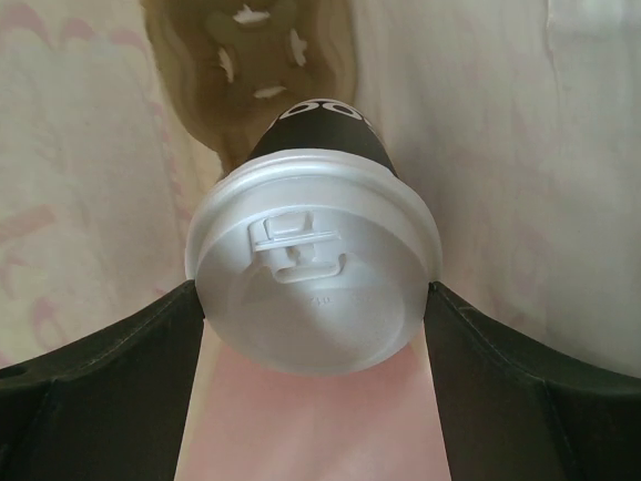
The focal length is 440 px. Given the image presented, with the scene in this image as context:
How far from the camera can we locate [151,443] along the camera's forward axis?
0.100 m

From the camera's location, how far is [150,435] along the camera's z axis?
99mm

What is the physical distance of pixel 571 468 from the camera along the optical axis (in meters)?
0.060

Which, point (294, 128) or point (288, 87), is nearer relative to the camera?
point (294, 128)

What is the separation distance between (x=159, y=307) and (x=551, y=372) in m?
0.092

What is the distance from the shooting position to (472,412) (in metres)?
0.095

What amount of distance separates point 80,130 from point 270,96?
110mm

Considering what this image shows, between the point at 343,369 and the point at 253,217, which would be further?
the point at 343,369

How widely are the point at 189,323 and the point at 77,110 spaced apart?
0.138 metres

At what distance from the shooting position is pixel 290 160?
128mm

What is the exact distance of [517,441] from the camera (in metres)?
0.072

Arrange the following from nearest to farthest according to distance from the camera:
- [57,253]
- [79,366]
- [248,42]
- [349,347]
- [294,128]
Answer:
[79,366] < [349,347] < [294,128] < [57,253] < [248,42]

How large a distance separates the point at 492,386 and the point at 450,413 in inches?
1.37

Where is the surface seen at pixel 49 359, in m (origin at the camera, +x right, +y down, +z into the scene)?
(-0.051, 0.023, 0.083)

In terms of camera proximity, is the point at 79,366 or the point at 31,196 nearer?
the point at 79,366

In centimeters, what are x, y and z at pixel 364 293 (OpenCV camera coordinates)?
(1.4, 1.7, 13.9)

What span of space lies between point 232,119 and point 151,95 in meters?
0.050

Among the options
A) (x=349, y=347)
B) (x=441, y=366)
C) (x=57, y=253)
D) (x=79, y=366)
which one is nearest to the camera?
(x=79, y=366)

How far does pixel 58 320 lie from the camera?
0.215 m

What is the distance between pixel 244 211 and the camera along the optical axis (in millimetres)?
127

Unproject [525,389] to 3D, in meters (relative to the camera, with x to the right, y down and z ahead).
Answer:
(0.033, 0.024, 0.068)

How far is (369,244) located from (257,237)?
0.033 m

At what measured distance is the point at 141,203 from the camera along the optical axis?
24.7cm
